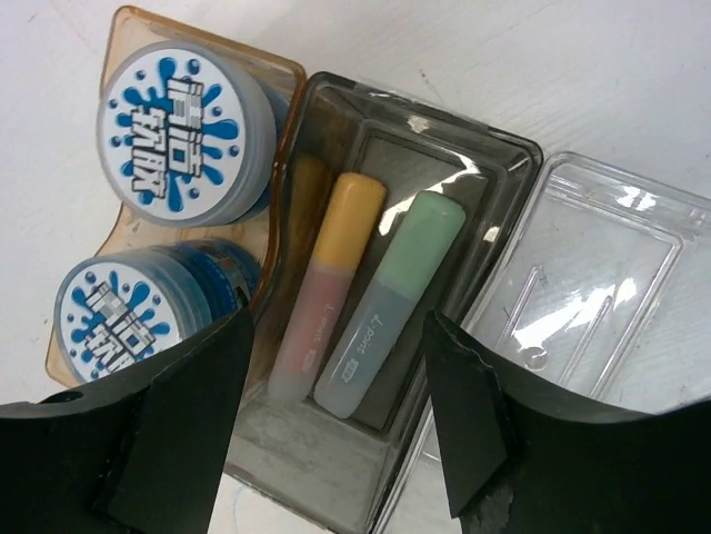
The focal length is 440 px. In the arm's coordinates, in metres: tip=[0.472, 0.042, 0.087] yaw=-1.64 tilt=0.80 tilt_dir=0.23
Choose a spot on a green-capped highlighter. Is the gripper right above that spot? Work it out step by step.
Green-capped highlighter: at (428, 230)
Going straight down, the gripper lands at: (367, 300)
Offset right in the picture ≈ 0.025 m
Offset up in the picture ≈ 0.031 m
Picture right, in the arm's axes = (cos(yaw), sin(yaw)) = (cos(-1.64), sin(-1.64)) = (-0.069, -0.998)
Picture up, in the arm's axes = (-sin(yaw), cos(yaw)) = (0.998, -0.069)
Move = offset right × picture right + offset up × picture up = 0.025 × (-0.069, -0.998) + 0.031 × (0.998, -0.069) = (0.029, -0.027) m
Goal = tip + move = (0.472, 0.042) + (0.029, -0.027) = (0.501, 0.015) m
Distance to move = √(0.029² + (-0.027)²) = 0.040 m
Lined up (within 0.02 m)? 0.040 ≥ 0.02, so no
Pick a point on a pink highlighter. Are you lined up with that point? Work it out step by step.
Pink highlighter: at (359, 195)
Going straight down, the gripper lands at: (367, 300)
Offset right in the picture ≈ -0.006 m
Offset up in the picture ≈ 0.045 m
Picture right, in the arm's axes = (cos(yaw), sin(yaw)) = (cos(-1.64), sin(-1.64)) = (-0.069, -0.998)
Picture up, in the arm's axes = (-sin(yaw), cos(yaw)) = (0.998, -0.069)
Move = offset right × picture right + offset up × picture up = -0.006 × (-0.069, -0.998) + 0.045 × (0.998, -0.069) = (0.045, 0.003) m
Goal = tip + move = (0.472, 0.042) + (0.045, 0.003) = (0.517, 0.045) m
Distance to move = √(0.045² + 0.003²) = 0.045 m
Lined up (within 0.02 m)? 0.045 ≥ 0.02, so no
